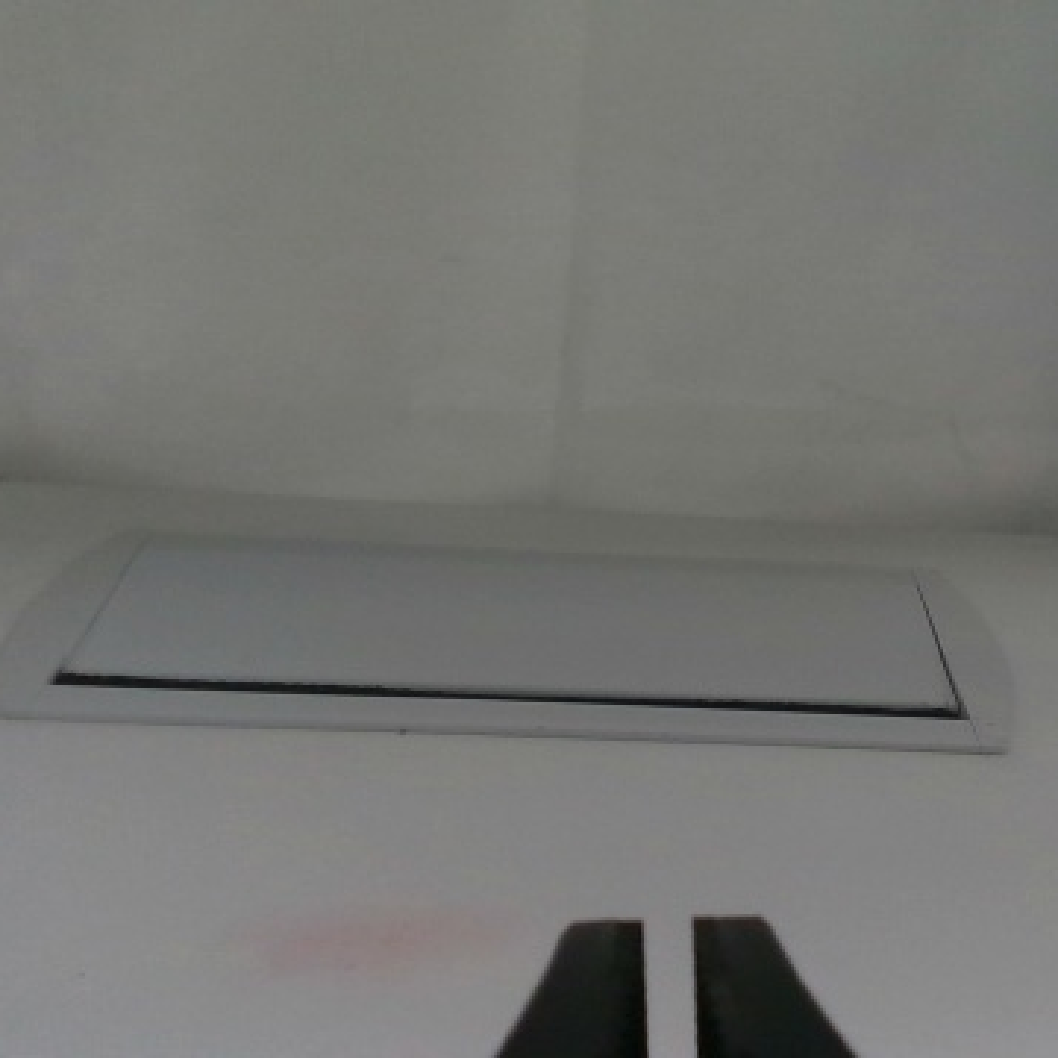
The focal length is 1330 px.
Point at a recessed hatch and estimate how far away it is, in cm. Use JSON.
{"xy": [263, 633], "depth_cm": 46.2}
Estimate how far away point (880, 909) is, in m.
0.371
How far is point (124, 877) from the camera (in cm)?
35.5
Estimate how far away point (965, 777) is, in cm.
42.5
